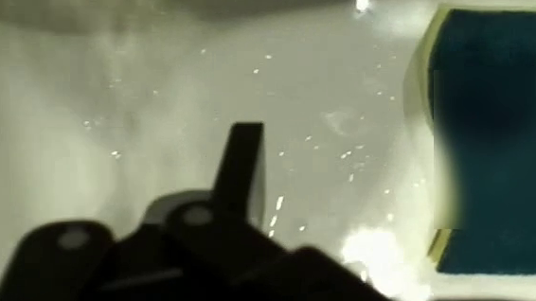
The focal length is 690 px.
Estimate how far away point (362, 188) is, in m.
0.315
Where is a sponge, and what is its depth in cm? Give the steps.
Position in the image: (508, 58)
Endpoints: (514, 11), (523, 274)
Apparent span = sqrt((523 - 514)^2 + (274 - 11)^2) = 263 px
True span: about 12.2 cm
Depth = focal length * true span / apparent span = 690 * 12.2 / 263 = 32.0 cm
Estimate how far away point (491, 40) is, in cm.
30.2
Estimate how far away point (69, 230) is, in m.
0.107
